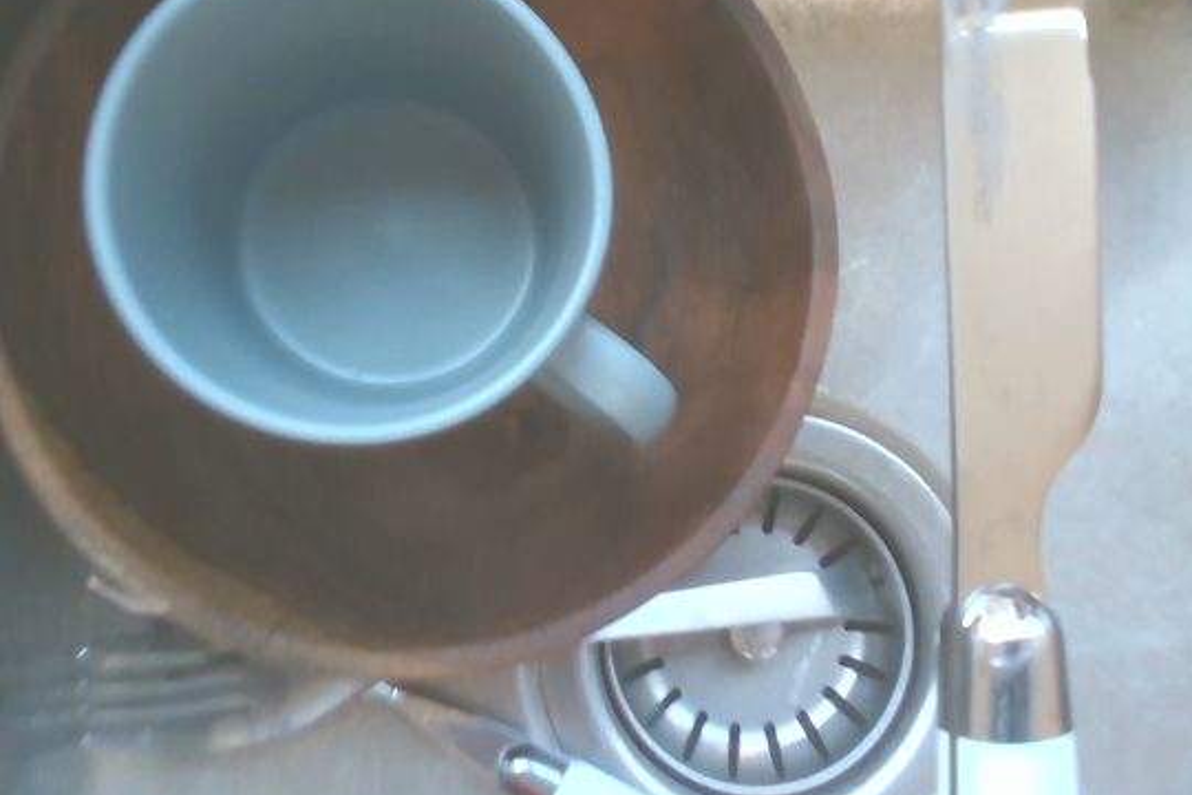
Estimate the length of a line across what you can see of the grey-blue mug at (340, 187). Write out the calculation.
True span ~ 8.8 cm
Endpoints: (84, 187), (610, 187)
Span in pixels = 610 - 84 = 526 px
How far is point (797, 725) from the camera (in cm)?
33.5
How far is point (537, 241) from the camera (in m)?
0.29
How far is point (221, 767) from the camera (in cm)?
31.3
